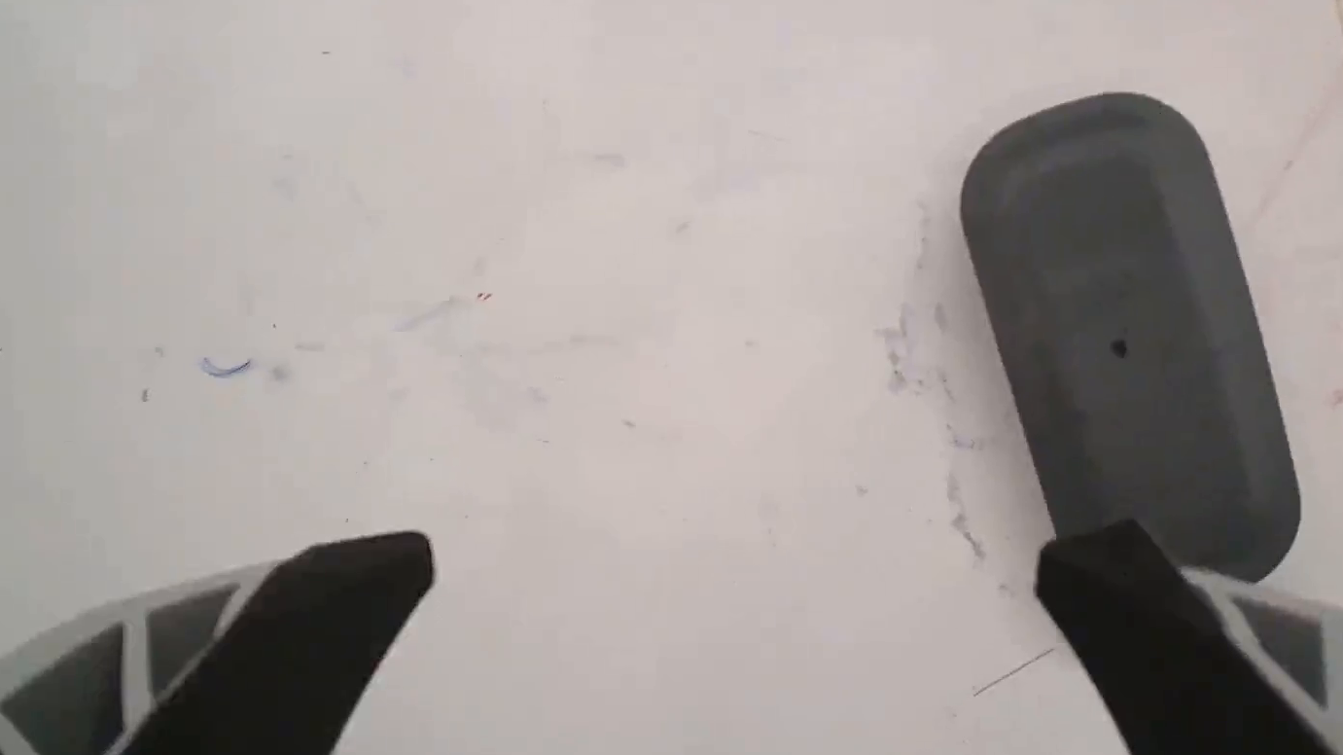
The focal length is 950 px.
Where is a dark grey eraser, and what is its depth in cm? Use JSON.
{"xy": [1129, 320], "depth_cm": 21.6}
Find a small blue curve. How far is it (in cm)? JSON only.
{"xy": [228, 370], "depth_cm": 30.3}
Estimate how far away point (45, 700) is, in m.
0.069
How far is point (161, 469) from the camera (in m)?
0.315
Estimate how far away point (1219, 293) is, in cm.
21.3
